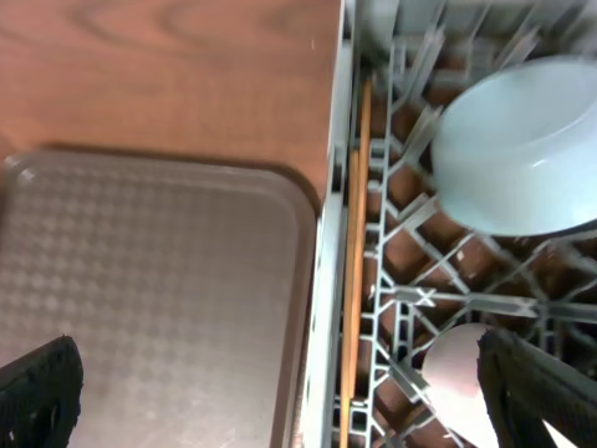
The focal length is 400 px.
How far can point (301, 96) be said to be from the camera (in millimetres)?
354

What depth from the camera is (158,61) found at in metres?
0.371

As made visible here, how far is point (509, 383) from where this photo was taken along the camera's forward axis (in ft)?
0.270

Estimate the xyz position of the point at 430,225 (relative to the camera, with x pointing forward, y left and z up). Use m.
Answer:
(0.320, -0.102, -0.001)

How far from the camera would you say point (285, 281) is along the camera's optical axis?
0.328m

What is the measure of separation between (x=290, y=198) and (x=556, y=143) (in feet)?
0.615

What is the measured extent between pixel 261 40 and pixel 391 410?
329 mm

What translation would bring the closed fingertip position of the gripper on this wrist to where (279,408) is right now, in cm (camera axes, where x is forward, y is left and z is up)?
(21.8, 0.9, -10.9)

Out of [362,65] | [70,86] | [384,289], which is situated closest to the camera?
[384,289]

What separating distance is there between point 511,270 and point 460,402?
11.3 cm

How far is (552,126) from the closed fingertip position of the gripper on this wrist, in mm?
202

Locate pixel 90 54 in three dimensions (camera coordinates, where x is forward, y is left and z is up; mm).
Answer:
(378, 204, 166)

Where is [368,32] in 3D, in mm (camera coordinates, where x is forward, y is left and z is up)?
(320, -55, 150)

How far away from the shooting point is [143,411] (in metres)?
0.319

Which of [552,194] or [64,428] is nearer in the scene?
[64,428]

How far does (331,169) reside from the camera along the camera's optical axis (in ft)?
0.779

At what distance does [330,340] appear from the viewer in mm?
225

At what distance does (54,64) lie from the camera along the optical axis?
14.95 inches

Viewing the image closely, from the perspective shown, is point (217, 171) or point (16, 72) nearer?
point (217, 171)

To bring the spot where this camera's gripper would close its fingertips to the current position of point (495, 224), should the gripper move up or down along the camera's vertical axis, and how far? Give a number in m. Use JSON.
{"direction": "up", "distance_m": 0.034}

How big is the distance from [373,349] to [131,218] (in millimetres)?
229

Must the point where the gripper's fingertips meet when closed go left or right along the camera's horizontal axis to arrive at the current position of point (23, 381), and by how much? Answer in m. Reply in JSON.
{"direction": "left", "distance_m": 0.045}

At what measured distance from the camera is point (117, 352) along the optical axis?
32.8cm

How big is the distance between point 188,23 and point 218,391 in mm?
332

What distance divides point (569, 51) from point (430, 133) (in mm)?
124

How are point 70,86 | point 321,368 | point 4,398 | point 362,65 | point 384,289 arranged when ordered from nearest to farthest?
point 4,398 → point 321,368 → point 384,289 → point 362,65 → point 70,86
